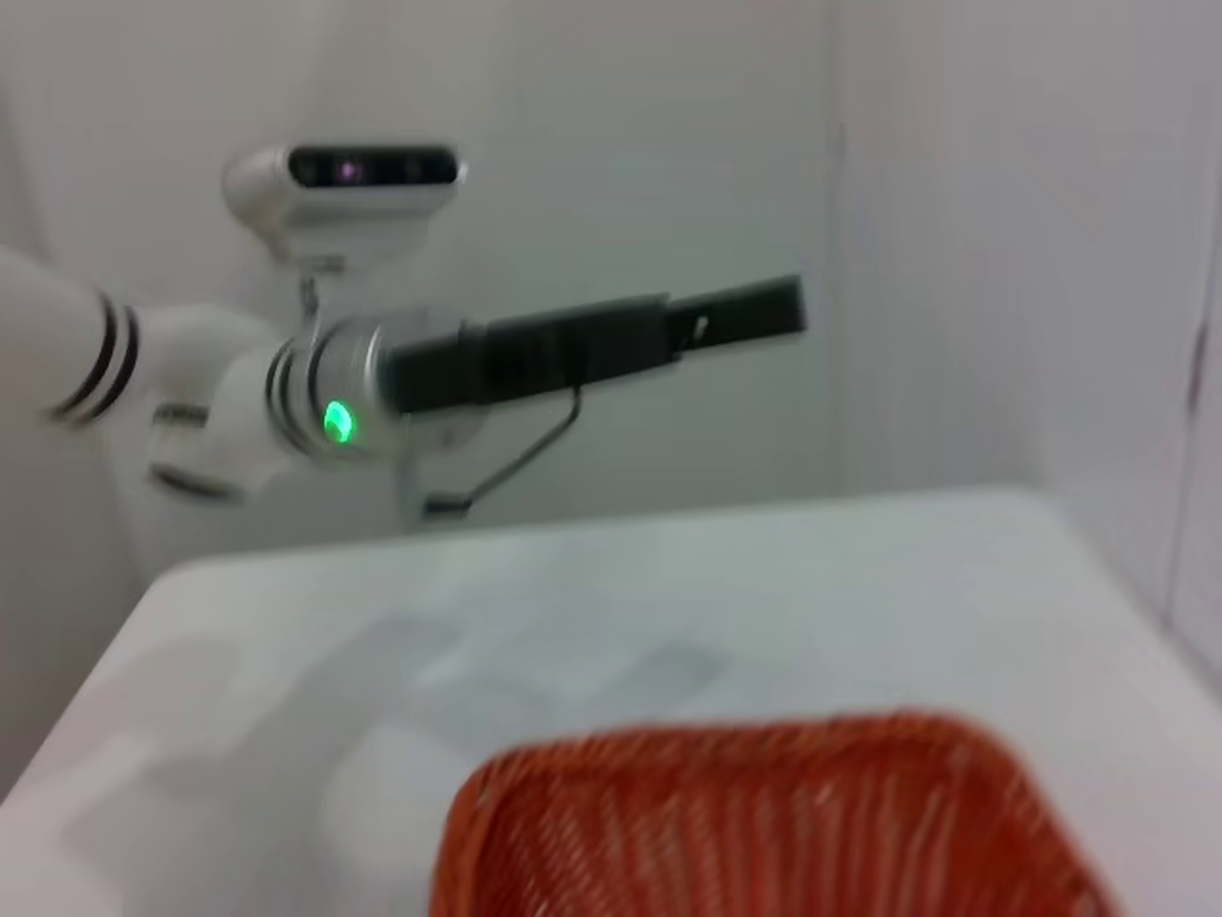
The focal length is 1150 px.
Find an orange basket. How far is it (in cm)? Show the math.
Pixel: (863, 816)
Edges: (449, 815), (1051, 815)
Span in pixels = 1051 - 449 = 602 px
Real span: about 20.3 cm
Depth = focal length * real span / span in pixels = 1150 * 20.3 / 602 = 38.8 cm
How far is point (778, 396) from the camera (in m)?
1.053
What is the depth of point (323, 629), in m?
0.728
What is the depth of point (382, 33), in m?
0.901
